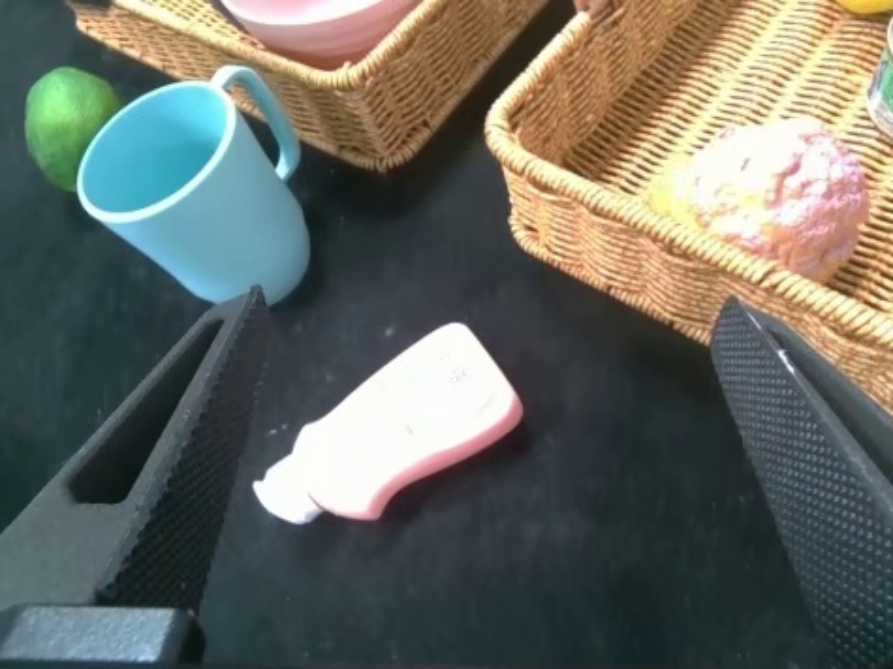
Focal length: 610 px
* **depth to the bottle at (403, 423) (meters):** 0.250
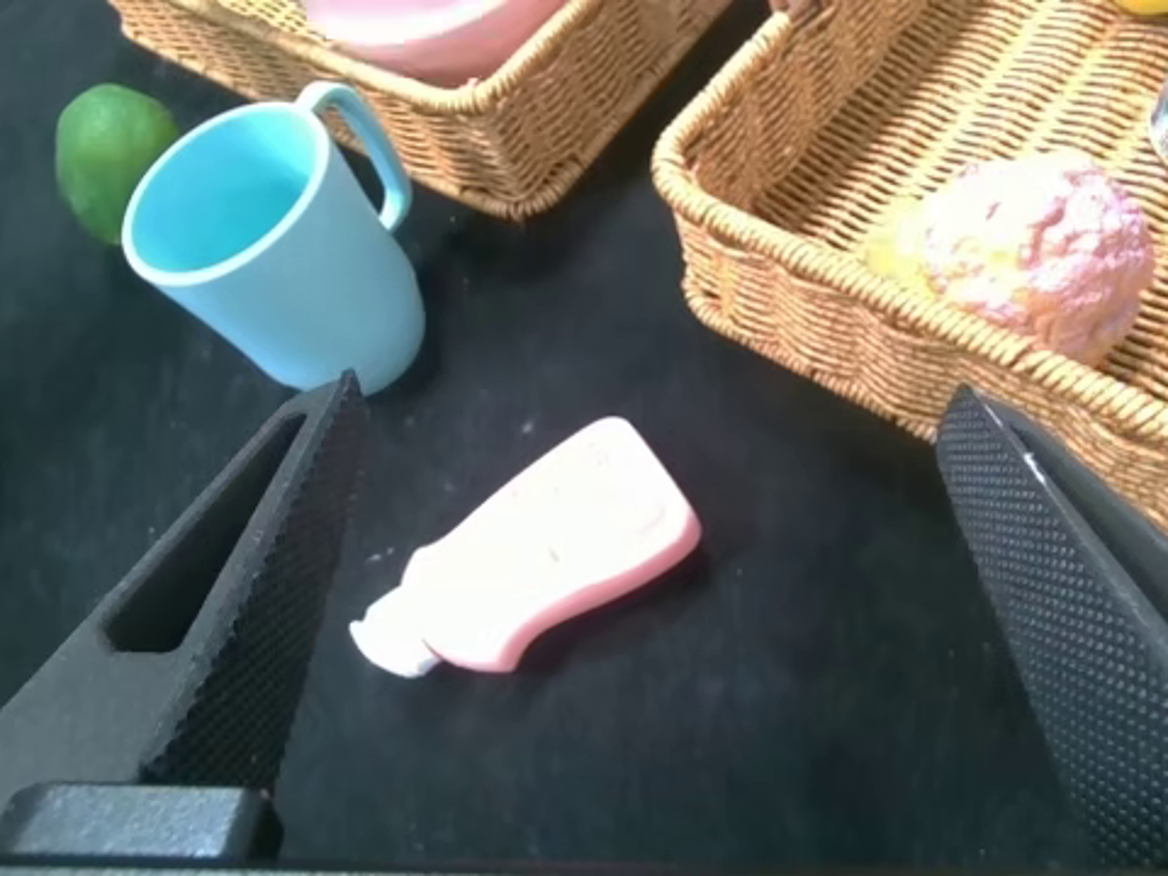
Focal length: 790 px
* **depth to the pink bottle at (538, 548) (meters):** 0.250
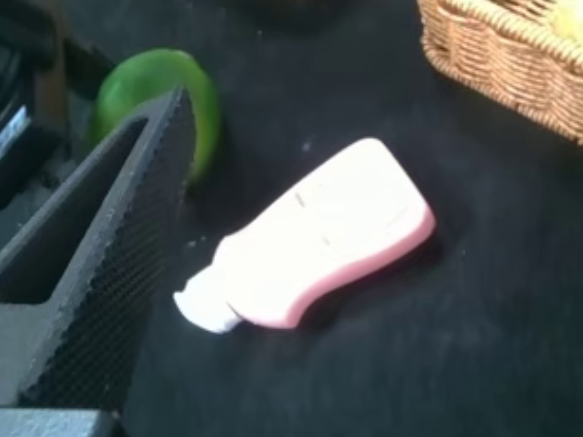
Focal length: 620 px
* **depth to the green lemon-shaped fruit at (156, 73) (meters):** 0.296
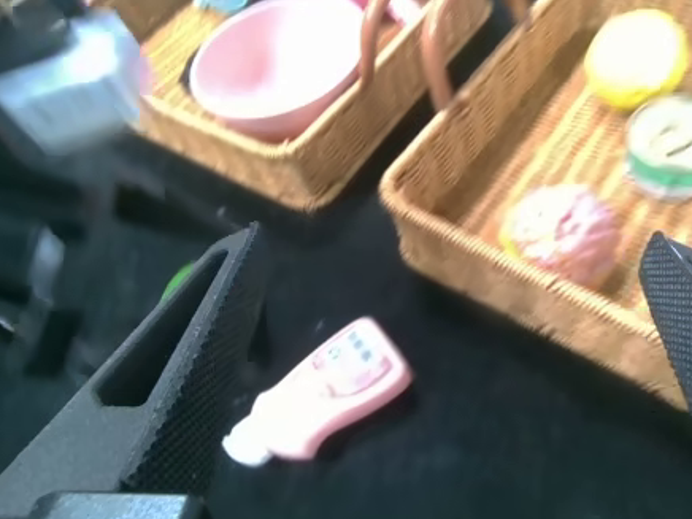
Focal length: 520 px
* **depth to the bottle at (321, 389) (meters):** 0.309
